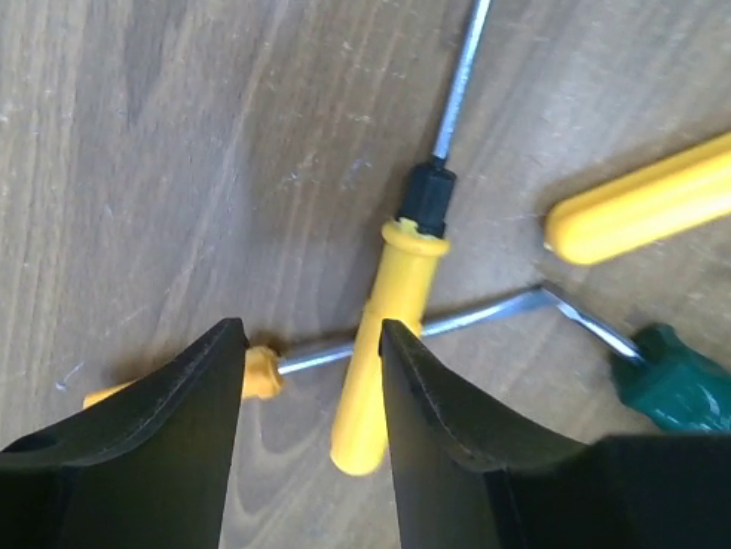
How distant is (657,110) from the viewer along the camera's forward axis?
0.510ft

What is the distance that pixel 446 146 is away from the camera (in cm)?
15.9

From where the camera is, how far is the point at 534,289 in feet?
0.59

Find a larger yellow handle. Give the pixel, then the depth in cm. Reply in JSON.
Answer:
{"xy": [679, 200], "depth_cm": 15.0}

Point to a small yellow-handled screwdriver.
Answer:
[378, 326]

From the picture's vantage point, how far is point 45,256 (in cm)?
18.0

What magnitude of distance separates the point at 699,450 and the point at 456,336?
157mm

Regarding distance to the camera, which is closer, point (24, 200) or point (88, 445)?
point (88, 445)

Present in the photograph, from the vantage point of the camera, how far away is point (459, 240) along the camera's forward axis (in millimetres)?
174

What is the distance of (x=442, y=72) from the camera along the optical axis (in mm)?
152

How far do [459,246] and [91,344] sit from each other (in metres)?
0.13

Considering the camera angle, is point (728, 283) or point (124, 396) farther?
point (728, 283)

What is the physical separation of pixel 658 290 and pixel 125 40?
170 mm

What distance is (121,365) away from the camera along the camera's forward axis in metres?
0.20

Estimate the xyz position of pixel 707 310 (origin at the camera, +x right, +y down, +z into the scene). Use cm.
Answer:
(10.5, 1.1, 18.4)

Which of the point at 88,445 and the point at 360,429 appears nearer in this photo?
the point at 88,445

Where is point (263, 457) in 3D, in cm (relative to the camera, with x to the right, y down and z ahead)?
(-3.8, 6.9, 21.9)

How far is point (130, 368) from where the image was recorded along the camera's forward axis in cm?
20.0

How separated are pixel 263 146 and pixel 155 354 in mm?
85

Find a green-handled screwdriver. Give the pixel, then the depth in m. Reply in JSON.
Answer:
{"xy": [709, 393], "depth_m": 0.169}
